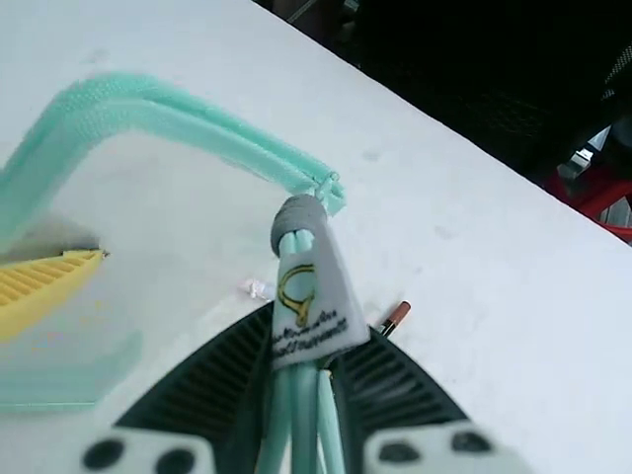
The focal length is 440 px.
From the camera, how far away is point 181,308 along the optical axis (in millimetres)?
325

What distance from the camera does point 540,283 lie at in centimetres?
42.1

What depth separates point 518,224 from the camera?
0.444 meters

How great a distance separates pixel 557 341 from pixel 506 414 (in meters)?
0.090

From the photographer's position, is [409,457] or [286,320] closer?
[409,457]

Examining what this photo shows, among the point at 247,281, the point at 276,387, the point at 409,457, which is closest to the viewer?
the point at 409,457

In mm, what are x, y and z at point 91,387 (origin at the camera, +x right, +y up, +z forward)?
(-146, -94, 279)

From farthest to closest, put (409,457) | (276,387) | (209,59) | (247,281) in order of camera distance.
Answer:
(209,59) > (247,281) > (276,387) > (409,457)

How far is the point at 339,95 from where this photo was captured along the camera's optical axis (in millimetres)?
461

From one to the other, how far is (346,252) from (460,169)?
0.529 ft

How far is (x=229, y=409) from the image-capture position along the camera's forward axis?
0.286 feet

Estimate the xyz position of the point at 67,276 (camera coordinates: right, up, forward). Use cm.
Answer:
(-8.8, -1.3, 15.3)

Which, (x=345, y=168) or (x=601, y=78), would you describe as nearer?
(x=345, y=168)

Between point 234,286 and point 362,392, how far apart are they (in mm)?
268

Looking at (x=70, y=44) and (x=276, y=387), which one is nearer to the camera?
(x=276, y=387)

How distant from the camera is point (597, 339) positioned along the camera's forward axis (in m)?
0.408

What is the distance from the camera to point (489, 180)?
0.458 m

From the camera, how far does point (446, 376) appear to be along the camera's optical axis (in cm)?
35.7

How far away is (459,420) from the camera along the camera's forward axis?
87 millimetres

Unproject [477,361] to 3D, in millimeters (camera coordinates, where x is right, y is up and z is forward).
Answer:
(126, -103, 371)

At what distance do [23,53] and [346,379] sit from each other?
0.452 meters

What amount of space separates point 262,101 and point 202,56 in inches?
3.00

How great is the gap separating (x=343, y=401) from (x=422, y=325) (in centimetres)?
29.3
